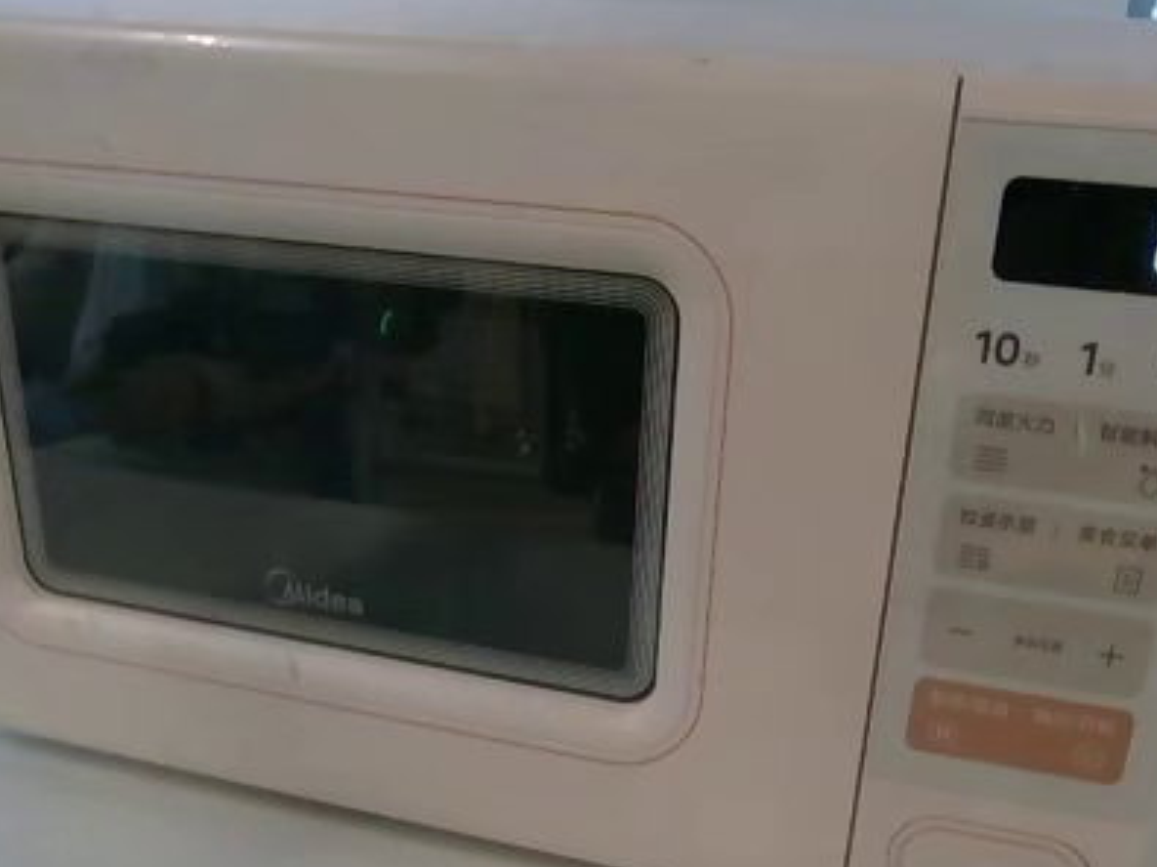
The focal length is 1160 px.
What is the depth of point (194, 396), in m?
0.35
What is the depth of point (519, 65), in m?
0.29
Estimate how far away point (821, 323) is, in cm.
29.2
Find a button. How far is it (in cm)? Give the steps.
Location: (956, 722)
Edge pixels: (909, 712), (1129, 749)
Apparent size = sqrt((1129 - 909)^2 + (749 - 712)^2) = 223 px
Physical size: about 5.9 cm
Distance from the camera = focal length * physical size / apparent size = 1160 * 5.9 / 223 = 30.7 cm
